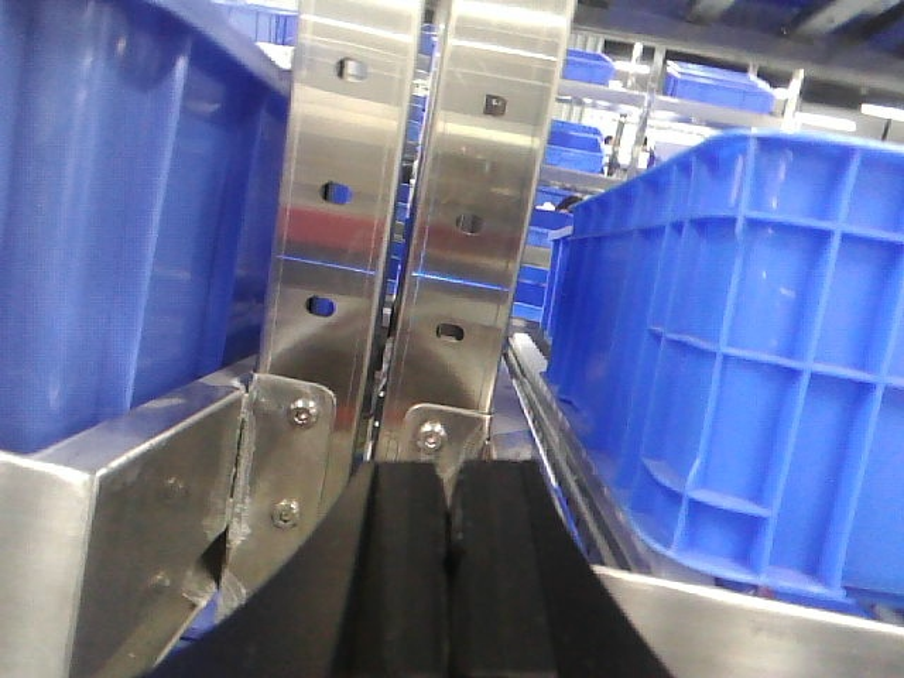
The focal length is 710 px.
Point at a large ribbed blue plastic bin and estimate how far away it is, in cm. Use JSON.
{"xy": [726, 370], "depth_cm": 26.4}
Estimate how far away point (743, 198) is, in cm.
25.4
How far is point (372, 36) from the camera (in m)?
0.274
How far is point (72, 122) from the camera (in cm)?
20.5
